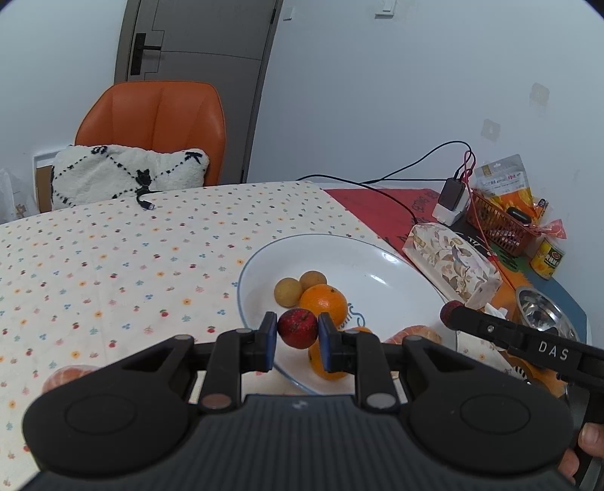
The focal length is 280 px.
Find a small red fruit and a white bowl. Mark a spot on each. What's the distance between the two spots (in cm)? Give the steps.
Small red fruit: at (298, 328), depth ≈ 13.8 cm
White bowl: at (377, 272), depth ≈ 31.4 cm
Offset across the image ≈ 9.2 cm
Depth offset = 31.4 - 13.8 = 17.6 cm
Distance = √(offset across the image² + depth offset²) = √(9.2² + 17.6²) = 19.9 cm
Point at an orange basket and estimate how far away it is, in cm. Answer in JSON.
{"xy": [498, 223], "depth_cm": 56.1}
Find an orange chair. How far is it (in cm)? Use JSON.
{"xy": [158, 125], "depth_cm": 71.6}
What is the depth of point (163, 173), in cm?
66.3
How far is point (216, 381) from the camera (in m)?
0.068
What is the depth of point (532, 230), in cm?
48.6
